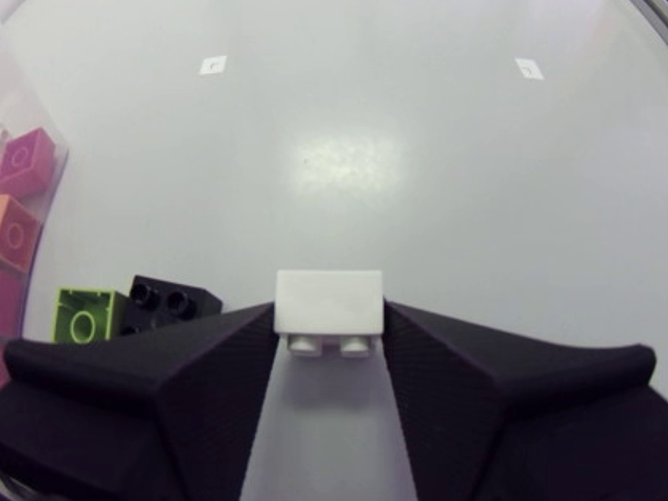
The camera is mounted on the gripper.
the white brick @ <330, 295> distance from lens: 4.0 in
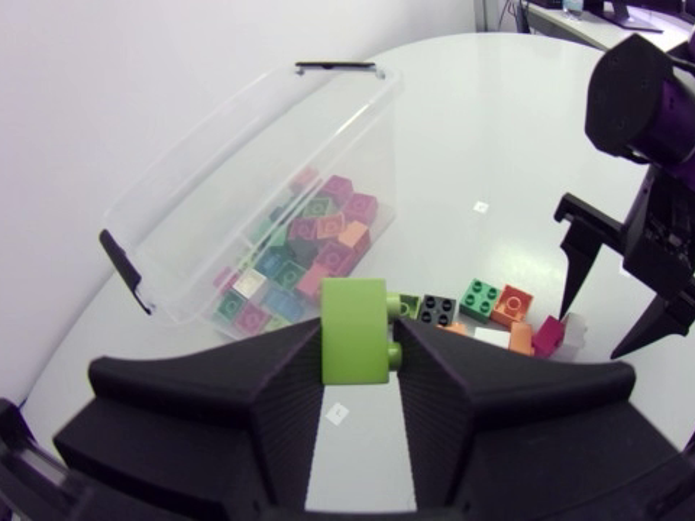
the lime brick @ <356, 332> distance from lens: 3.5 in
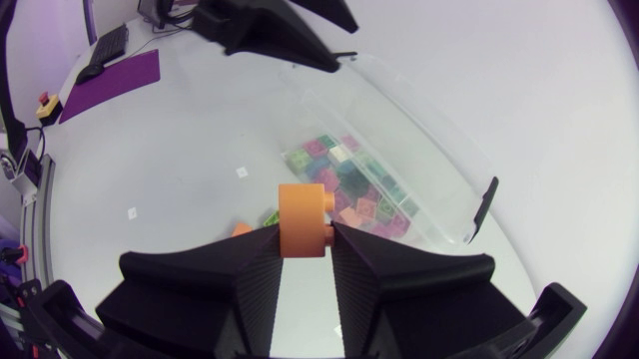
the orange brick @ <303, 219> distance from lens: 3.6 in
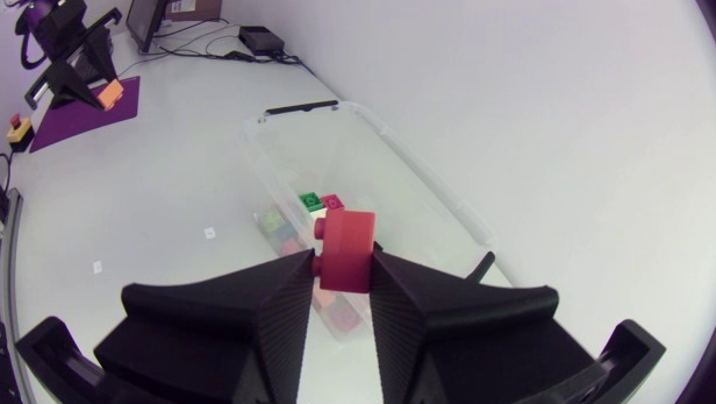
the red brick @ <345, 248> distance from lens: 4.0 in
